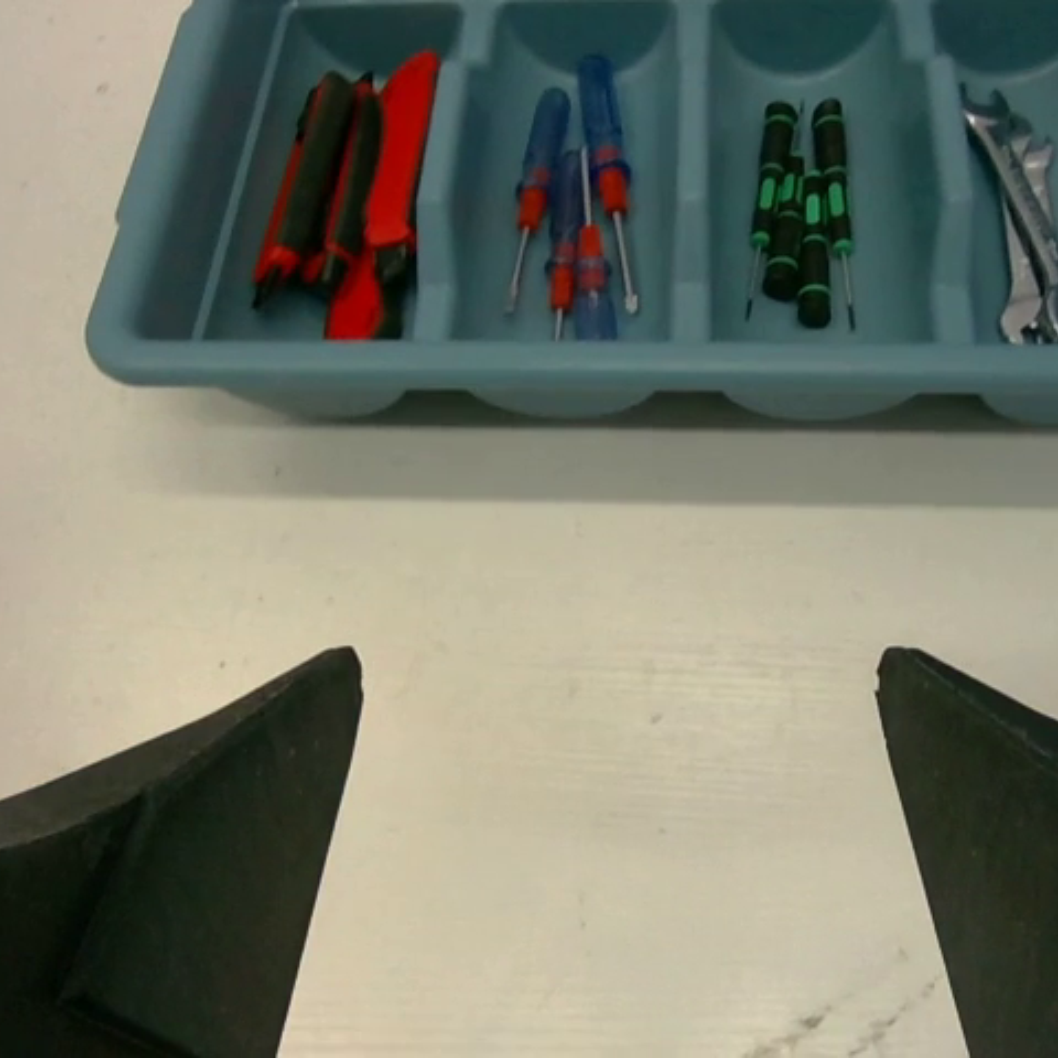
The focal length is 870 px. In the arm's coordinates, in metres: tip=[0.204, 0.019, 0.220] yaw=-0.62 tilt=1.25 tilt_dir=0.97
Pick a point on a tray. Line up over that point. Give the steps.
Tray: at (684, 380)
Going straight down, the gripper lands at: (654, 811)
Offset right in the picture ≈ 0.017 m
Offset up in the picture ≈ 0.153 m
Picture right, in the arm's axes = (cos(yaw), sin(yaw)) = (cos(-0.62), sin(-0.62)) = (0.814, -0.581)
Picture up, in the arm's axes = (-sin(yaw), cos(yaw)) = (0.581, 0.814)
Move = offset right × picture right + offset up × picture up = 0.017 × (0.814, -0.581) + 0.153 × (0.581, 0.814) = (0.103, 0.115) m
Target = tip + move = (0.204, 0.019) + (0.103, 0.115) = (0.307, 0.134) m
Distance to move = √(0.103² + 0.115²) = 0.154 m
Lined up already (within 0.02 m)? 0.154 ≥ 0.02, so no
